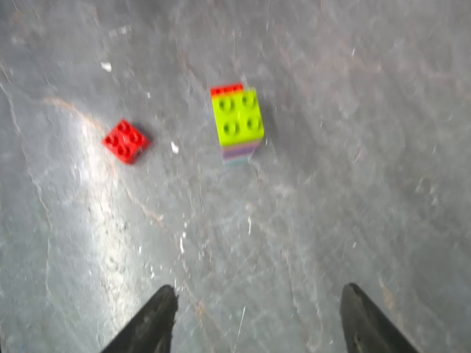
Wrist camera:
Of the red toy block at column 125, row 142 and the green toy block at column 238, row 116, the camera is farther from the red toy block.
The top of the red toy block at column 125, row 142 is 23 mm above the table.
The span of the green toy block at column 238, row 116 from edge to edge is 31 mm.
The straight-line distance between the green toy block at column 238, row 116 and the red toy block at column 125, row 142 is 147 mm.
